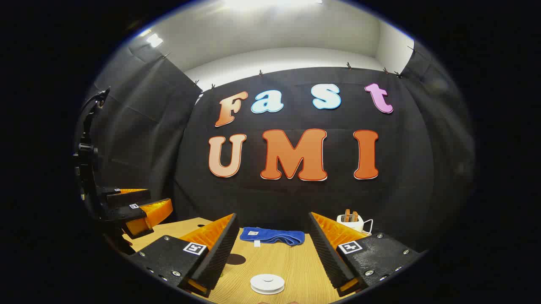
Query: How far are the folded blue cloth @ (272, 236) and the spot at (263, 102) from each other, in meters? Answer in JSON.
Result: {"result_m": 0.968}
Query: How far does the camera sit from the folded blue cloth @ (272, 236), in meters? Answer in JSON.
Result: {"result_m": 0.580}
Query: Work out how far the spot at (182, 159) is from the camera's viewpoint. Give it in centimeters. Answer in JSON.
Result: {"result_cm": 94.9}
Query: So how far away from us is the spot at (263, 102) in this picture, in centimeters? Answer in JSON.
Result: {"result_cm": 91.1}
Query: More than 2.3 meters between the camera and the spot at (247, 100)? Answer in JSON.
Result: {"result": false}
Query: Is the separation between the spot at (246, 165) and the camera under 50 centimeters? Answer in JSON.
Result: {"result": false}
